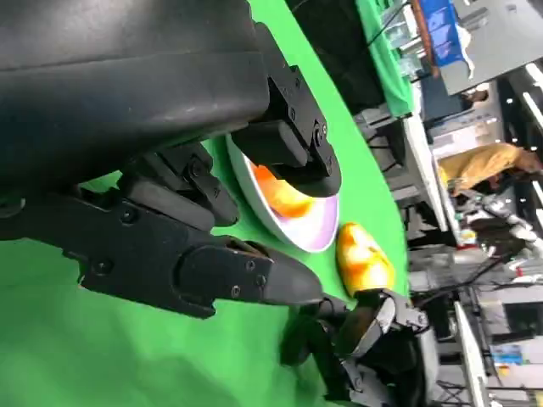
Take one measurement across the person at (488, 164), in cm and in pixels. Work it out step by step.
Physical size ~ 28.2 cm
Edge pixels: (483, 146), (492, 177)
Size in pixels = sqrt((492 - 483)**2 + (177 - 146)**2) = 32 px
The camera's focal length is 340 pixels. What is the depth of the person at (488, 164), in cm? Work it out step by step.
Distance = focal length * physical size / size in pixels = 340 * 28.2 / 32 = 299.6 cm
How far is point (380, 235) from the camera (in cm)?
61.9
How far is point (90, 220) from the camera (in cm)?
7.8
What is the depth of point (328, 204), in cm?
39.2
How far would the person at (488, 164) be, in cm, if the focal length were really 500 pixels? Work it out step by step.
Distance = focal length * physical size / size in pixels = 500 * 28.2 / 32 = 440.6 cm
